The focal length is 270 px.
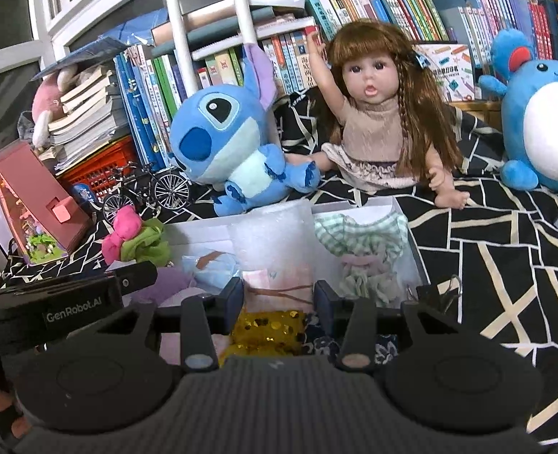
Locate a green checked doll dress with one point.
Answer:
(361, 234)

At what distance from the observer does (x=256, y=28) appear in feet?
1.08

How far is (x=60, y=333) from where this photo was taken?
0.09 m

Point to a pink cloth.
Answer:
(277, 285)

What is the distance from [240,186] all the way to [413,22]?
41.5 cm

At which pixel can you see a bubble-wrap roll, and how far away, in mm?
[270,234], 162 mm

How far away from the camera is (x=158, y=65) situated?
0.37 meters

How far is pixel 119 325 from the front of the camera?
77mm

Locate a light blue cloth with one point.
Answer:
[209,267]

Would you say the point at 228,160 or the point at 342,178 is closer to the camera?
the point at 228,160

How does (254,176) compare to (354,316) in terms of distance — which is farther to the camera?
(254,176)

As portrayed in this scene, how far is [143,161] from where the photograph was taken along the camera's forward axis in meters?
0.46

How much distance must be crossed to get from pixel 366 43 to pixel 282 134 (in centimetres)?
20.8

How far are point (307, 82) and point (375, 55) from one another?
16.7cm

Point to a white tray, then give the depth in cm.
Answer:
(416, 264), 18.3 cm

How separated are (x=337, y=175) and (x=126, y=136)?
38.2cm

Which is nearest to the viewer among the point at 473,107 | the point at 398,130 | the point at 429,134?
the point at 429,134

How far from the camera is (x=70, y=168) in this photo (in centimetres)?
43.1

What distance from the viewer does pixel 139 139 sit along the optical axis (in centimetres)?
43.4

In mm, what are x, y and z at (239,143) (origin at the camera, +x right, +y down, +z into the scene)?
(-48, -101, 316)

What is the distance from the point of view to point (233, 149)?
0.32 metres

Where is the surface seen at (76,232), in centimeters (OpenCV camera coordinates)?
(-41.2, 1.4, 43.3)
